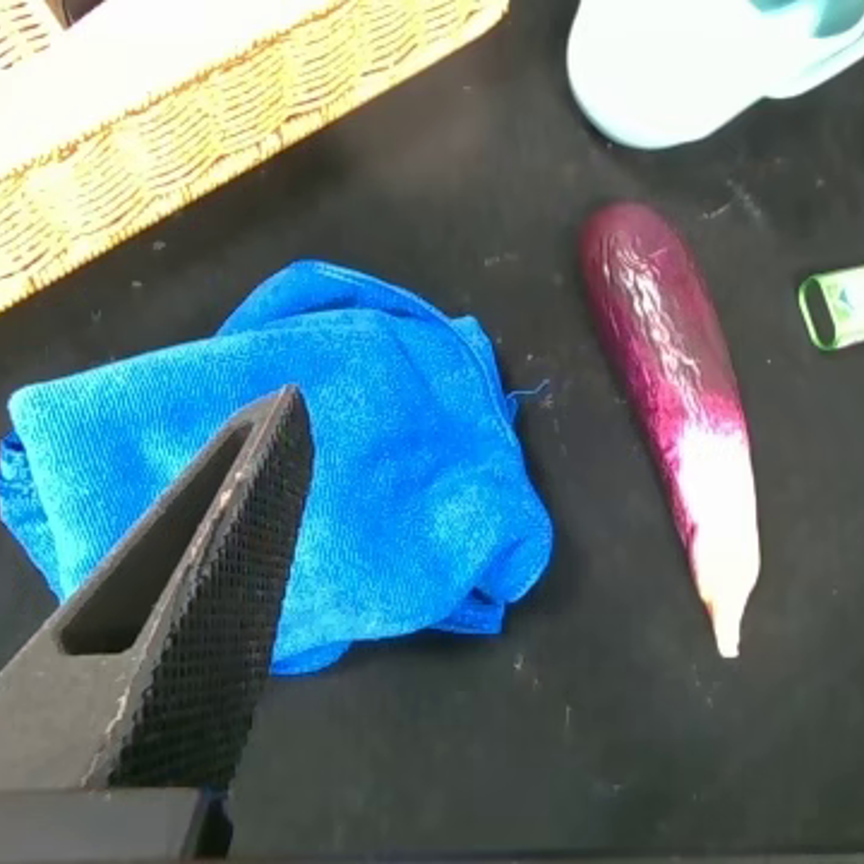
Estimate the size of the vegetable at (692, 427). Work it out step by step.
Physical size ≈ 15.3 cm
Edges: (618, 206), (748, 595)
Size in pixels = √((748 - 618)² + (595 - 206)²) = 410 px
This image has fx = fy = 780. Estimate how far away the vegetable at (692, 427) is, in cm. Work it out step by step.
Distance = focal length · physical size / size in pixels = 780 · 15.3 / 410 = 29.1 cm
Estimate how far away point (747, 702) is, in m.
0.28
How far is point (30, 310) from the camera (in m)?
0.28
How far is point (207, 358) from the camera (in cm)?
22.8
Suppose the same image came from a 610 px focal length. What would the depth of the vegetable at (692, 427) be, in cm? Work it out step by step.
Distance = focal length · physical size / size in pixels = 610 · 15.3 / 410 = 22.8 cm
